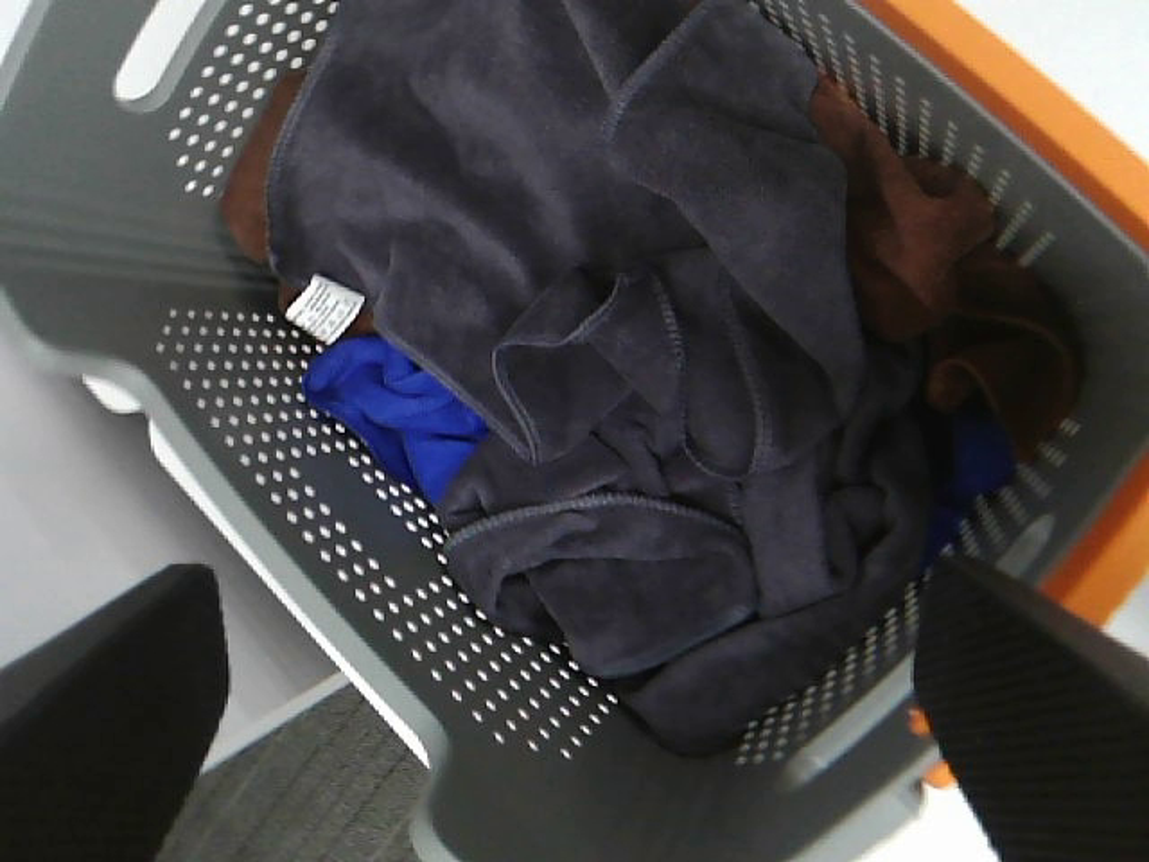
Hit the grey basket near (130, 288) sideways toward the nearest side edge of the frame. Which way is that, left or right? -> left
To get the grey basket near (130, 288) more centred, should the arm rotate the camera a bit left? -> yes
